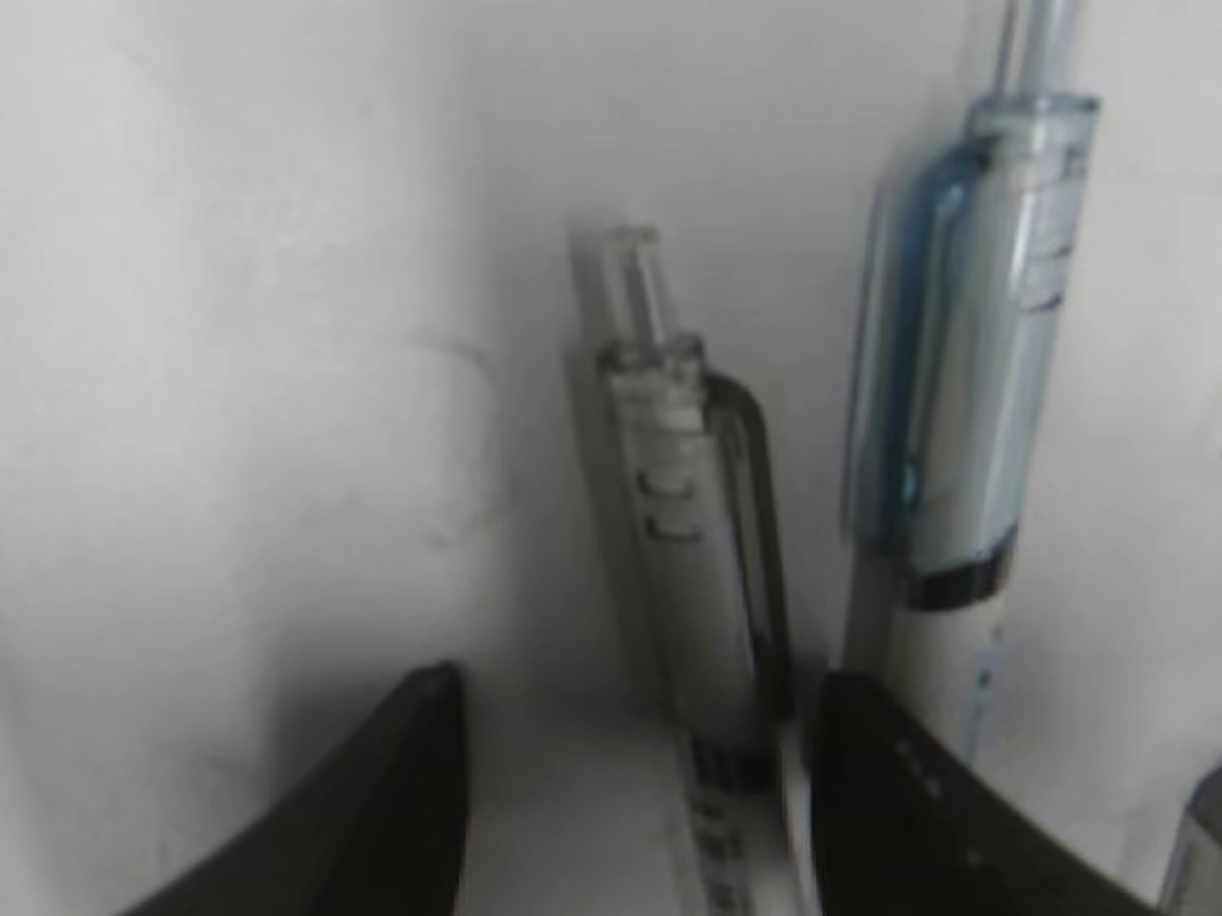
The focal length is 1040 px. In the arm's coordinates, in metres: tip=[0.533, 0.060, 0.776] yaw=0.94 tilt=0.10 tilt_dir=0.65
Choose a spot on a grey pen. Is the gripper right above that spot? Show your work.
Grey pen: pixel (708, 574)
Spot straight below the gripper: (628, 741)
Gap right in the picture ~ 0.008 m
Gap up in the picture ~ 0.027 m
Picture right, in the arm's axes = (cos(yaw), sin(yaw)) = (cos(0.94), sin(0.94)) = (0.590, 0.808)
Picture up, in the arm's axes = (-sin(yaw), cos(yaw)) = (-0.808, 0.590)
Move = gap right * picture right + gap up * picture up = 0.008 * (0.590, 0.808) + 0.027 * (-0.808, 0.590) = (-0.017, 0.022) m
Goal = tip + move = (0.533, 0.060) + (-0.017, 0.022) = (0.516, 0.082) m
Distance to move = sqrt((-0.017)**2 + 0.022**2) = 0.028 m
Lined up (within 0.02 m)? 0.028 >= 0.02, so no
